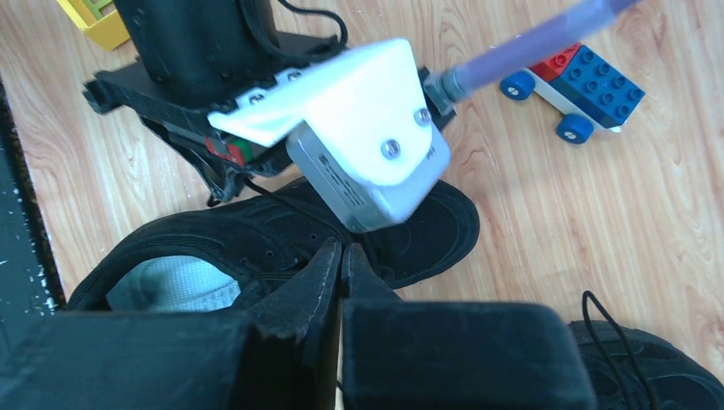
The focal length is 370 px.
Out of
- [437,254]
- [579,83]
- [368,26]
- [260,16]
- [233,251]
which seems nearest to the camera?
[260,16]

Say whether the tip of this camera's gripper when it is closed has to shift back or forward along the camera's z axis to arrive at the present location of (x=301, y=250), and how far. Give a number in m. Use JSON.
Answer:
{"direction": "forward", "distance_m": 0.076}

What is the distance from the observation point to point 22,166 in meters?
0.301

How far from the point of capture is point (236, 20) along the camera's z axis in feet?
0.437

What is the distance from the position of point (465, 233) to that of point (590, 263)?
15.7 cm

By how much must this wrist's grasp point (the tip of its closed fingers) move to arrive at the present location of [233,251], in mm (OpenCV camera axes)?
(-67, 10, 64)

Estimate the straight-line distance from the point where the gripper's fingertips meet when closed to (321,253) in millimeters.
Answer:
26

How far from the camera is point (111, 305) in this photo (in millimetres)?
236

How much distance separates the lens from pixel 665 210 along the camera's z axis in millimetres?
339

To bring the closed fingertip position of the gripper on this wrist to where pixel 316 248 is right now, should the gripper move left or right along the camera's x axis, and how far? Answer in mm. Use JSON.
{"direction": "left", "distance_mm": 20}

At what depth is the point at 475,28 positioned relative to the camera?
1.071ft

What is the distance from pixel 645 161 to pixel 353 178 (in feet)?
1.147

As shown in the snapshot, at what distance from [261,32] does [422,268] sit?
7.11 inches

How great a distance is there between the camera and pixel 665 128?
1.113 feet

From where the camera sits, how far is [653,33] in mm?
338

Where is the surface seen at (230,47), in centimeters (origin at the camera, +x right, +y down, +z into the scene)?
(-4.8, -5.8, 13.5)

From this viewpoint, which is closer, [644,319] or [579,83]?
[579,83]

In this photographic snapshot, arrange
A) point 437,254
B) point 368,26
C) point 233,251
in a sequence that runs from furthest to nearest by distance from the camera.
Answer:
point 368,26
point 437,254
point 233,251

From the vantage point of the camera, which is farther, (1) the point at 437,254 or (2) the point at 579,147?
(2) the point at 579,147

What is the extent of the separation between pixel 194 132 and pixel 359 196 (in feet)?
0.214

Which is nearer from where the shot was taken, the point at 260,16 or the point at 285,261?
the point at 260,16

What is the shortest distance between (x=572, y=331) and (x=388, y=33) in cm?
30.3

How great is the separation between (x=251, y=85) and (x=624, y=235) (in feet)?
1.171

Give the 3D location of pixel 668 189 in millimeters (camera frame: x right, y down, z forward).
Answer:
(291, -13, 339)

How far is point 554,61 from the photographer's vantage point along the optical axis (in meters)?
0.280

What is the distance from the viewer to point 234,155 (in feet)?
0.428

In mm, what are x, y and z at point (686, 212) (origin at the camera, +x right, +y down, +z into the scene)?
(308, 9, 340)
